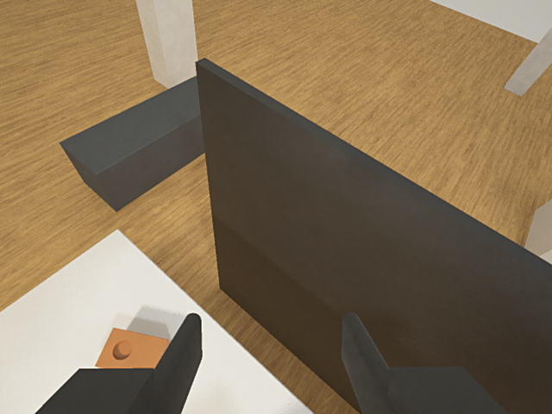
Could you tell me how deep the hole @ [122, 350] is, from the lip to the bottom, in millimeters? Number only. 7
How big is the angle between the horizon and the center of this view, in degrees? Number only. 54
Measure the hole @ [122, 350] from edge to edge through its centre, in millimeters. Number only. 23
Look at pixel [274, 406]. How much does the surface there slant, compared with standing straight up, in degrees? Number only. 90
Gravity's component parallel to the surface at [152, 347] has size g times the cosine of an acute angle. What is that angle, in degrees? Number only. 90
